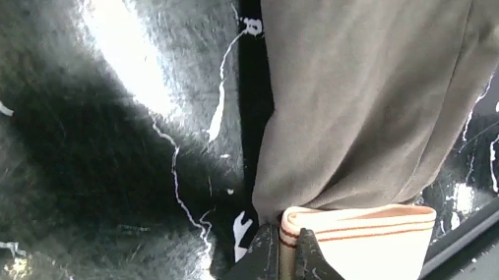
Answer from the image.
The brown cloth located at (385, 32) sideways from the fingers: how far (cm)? Just about 3.6 centimetres to the right.
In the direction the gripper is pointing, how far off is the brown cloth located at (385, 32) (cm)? 5.7 centimetres more.
